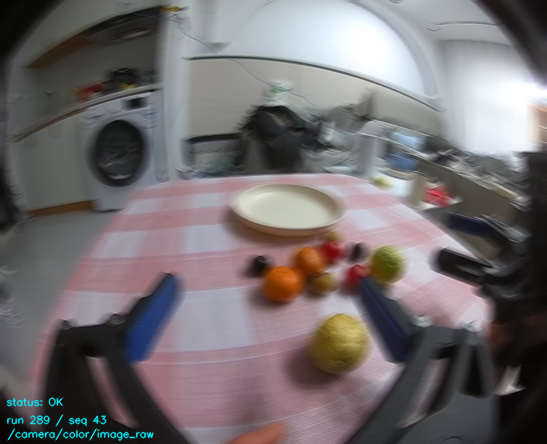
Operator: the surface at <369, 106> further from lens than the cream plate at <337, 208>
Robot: yep
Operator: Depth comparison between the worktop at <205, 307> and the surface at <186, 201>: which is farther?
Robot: the surface at <186, 201>
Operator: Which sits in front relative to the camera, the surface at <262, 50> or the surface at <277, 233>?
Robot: the surface at <277, 233>
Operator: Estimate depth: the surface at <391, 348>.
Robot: 6.2 centimetres
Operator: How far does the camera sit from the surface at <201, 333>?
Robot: 20.1 centimetres
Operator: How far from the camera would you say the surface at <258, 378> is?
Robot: 15.6 centimetres
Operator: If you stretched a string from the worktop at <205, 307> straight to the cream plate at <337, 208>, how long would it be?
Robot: 33.8 centimetres
